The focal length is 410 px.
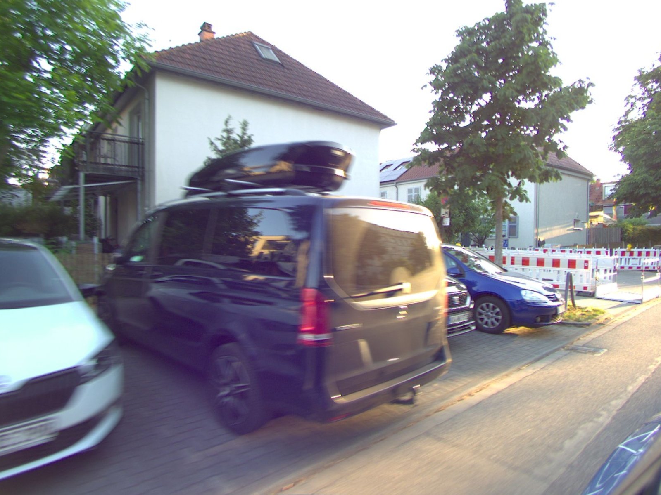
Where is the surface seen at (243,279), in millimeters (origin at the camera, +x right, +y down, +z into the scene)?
(-690, 238, 3177)

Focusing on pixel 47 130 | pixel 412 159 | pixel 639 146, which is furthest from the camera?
pixel 639 146

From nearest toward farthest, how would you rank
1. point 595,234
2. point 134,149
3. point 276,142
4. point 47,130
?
1. point 276,142
2. point 47,130
3. point 134,149
4. point 595,234

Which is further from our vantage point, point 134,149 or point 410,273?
point 134,149

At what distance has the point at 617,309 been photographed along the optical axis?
9562mm

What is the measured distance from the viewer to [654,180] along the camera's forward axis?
2024 centimetres

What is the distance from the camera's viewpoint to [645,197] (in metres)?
22.0

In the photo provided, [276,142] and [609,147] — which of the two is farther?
[609,147]

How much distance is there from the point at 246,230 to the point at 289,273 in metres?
0.67

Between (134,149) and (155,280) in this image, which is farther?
(134,149)

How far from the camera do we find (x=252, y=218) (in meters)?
3.26

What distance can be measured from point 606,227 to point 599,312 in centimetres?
2615

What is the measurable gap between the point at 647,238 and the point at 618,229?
13.0ft

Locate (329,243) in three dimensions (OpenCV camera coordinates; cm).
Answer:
(-1, -2, 272)

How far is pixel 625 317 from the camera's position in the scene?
351 inches

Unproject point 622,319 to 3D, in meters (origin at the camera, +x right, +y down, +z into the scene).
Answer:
(5.86, 1.40, 8.71)

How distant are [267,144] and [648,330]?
24.8 feet

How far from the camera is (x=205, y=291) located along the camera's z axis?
354 centimetres

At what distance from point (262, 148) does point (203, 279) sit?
1324 mm

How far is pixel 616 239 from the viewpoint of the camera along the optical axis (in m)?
30.4

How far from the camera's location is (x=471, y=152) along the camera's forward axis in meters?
10.4

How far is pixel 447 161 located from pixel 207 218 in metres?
8.31

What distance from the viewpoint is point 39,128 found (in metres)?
8.11
